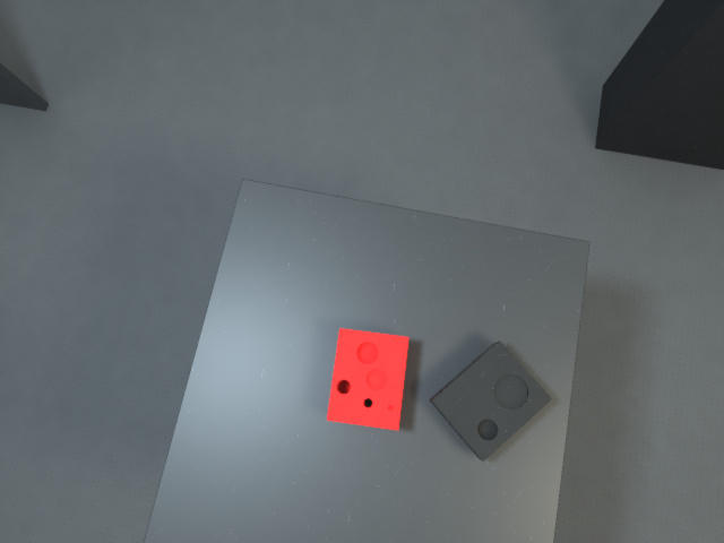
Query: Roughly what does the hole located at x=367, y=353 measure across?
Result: about 3.6 cm
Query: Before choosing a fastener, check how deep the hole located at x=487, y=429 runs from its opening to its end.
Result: about 1.4 cm
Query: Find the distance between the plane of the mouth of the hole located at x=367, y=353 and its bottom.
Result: about 1.1 cm
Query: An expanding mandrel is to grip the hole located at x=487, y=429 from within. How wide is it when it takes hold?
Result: about 3.2 cm
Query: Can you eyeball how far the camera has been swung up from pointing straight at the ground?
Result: about 13 degrees
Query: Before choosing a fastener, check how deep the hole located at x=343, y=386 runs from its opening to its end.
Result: about 4.0 cm
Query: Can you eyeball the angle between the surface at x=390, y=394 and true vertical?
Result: about 90 degrees
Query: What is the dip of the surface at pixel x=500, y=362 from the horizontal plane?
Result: about 0 degrees
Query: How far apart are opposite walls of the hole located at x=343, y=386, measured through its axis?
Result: about 2.3 cm
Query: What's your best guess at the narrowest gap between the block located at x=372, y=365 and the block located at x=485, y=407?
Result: about 4.7 cm
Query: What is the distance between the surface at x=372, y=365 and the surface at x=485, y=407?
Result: about 19.0 cm
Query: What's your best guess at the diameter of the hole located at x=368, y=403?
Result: about 1.5 cm
